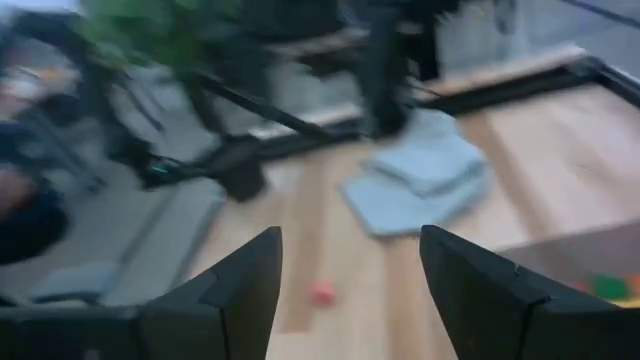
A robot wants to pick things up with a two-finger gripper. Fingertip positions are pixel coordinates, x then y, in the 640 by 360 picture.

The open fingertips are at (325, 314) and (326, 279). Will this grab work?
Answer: Yes

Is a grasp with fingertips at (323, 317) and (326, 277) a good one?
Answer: Yes

